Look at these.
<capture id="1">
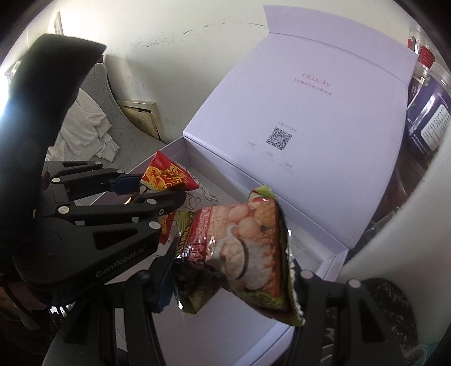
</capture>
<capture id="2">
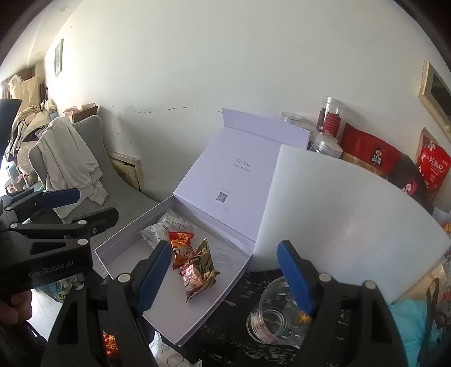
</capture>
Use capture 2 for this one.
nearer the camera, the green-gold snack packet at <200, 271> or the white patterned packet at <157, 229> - the green-gold snack packet
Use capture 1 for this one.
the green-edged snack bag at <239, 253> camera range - 0.067 m
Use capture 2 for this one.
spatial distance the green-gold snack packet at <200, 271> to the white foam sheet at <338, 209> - 0.232 m
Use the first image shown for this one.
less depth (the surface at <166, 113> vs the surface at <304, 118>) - the surface at <304, 118>
